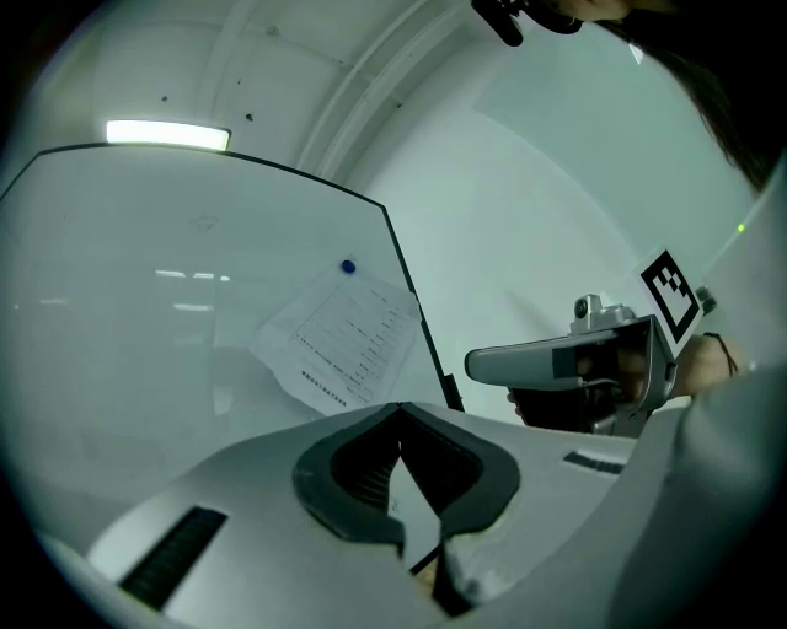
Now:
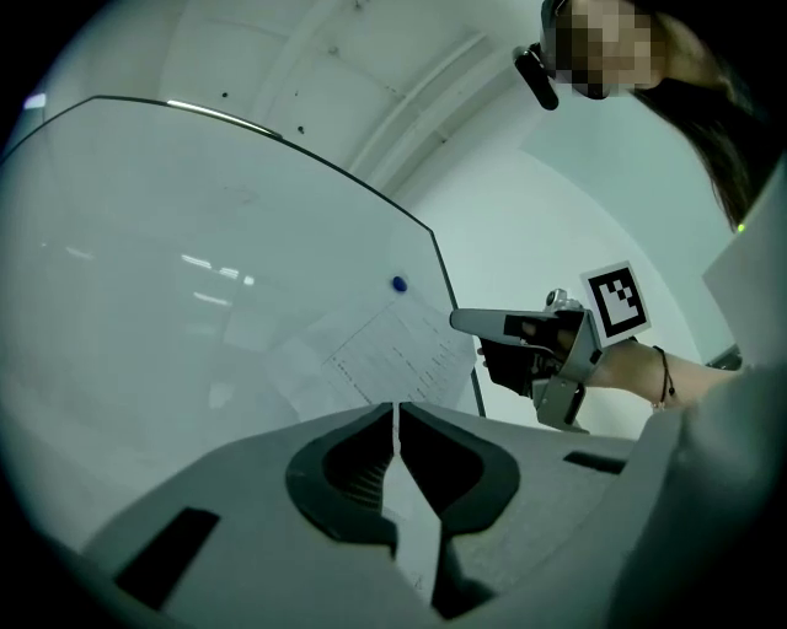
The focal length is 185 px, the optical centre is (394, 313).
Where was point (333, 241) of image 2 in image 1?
[285, 241]
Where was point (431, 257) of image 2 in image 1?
[381, 234]
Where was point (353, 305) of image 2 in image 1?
[308, 292]
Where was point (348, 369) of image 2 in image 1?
[309, 340]
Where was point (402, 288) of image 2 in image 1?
[351, 269]
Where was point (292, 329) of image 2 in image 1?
[263, 319]
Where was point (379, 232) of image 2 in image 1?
[327, 222]
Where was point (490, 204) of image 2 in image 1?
[447, 168]
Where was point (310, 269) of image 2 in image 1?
[269, 271]
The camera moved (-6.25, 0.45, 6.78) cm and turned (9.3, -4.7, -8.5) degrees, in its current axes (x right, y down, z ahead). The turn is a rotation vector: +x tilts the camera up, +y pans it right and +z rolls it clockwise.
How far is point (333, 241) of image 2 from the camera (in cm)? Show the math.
Same point in image 1: (285, 241)
Lens distortion: too large to triangulate
Estimated depth ≈ 26.8 cm
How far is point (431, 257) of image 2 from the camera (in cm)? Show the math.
Same point in image 1: (381, 234)
Lens distortion: small
Without the rotation = (381, 234) rotated by (-9.3, 4.7, 8.5) degrees = (405, 268)
Disparity in x = 405 - 431 = -26 px
Pixels from centre = 405 - 394 = 11 px
Depth = (focal length * move right - pixels from centre * move ahead) / disparity = (185 * (-6.25) - 11 * 6.78) / (-26) = (-1156.25 - 74.58) / (-26) = -1230.83 / (-26) = 47.3 cm
